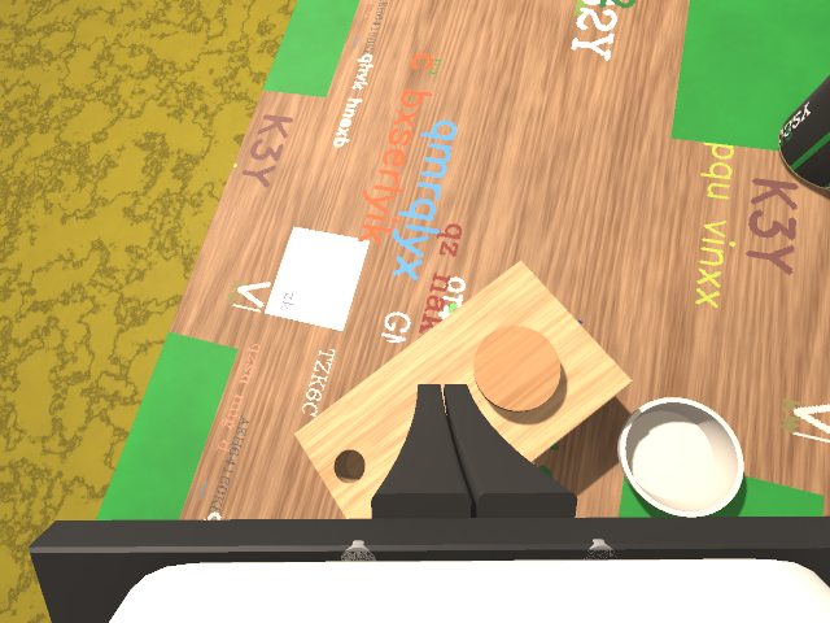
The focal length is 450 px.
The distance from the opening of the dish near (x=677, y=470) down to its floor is 0.018 meters.
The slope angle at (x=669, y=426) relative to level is 0°.
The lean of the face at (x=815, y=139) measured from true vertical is 0°.
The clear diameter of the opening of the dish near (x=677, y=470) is 0.055 meters.
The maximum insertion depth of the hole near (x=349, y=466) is 0.022 meters.
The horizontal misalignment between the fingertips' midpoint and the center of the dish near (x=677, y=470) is 0.118 meters.
